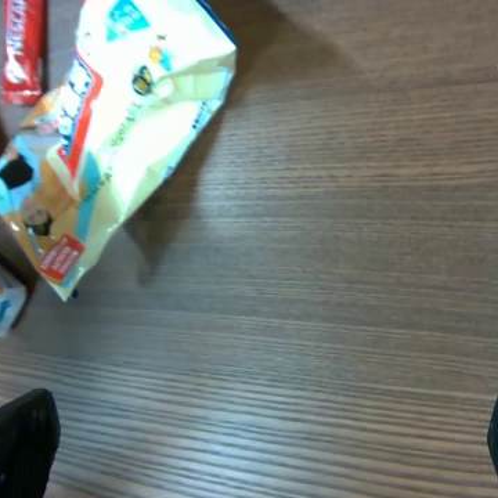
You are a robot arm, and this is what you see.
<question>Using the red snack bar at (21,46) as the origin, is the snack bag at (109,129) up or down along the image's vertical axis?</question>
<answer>down</answer>
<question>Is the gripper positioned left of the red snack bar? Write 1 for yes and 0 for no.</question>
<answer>0</answer>
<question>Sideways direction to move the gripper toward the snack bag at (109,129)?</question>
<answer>left</answer>
